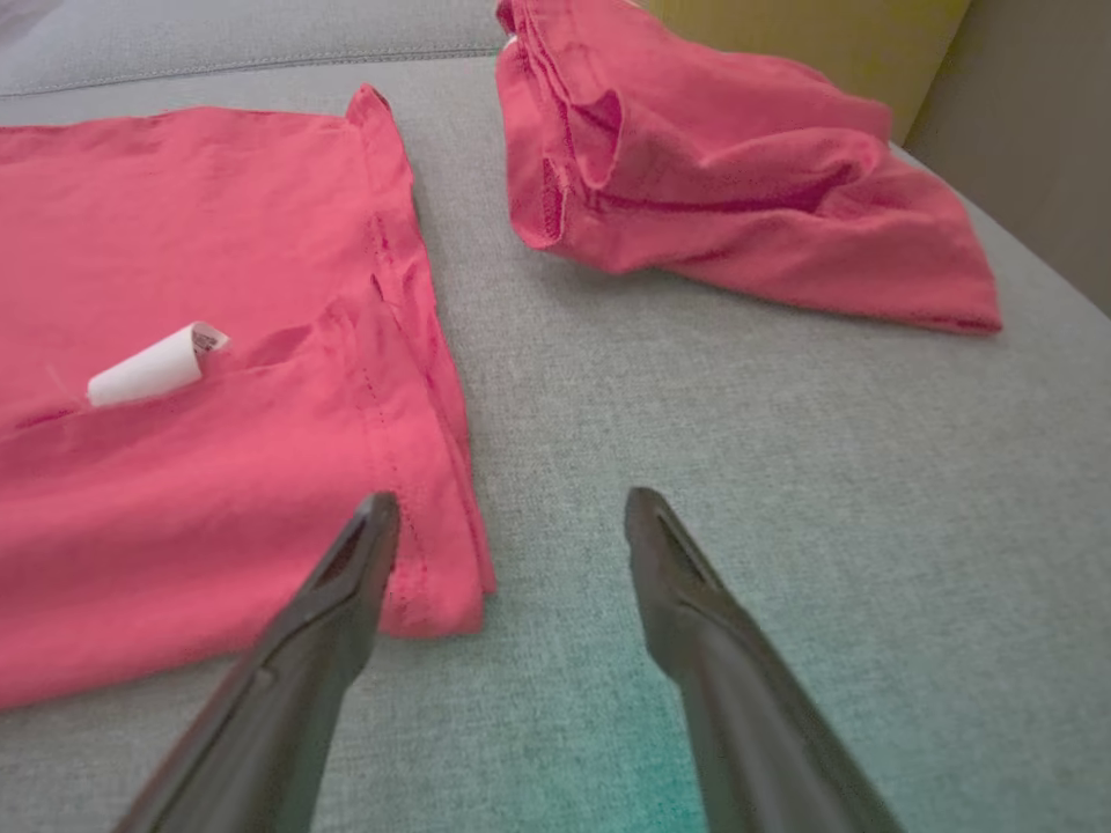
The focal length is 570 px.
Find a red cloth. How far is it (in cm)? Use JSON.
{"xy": [704, 166], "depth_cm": 15.8}
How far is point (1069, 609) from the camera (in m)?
0.129
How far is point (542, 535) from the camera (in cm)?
13.5
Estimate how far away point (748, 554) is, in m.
0.134
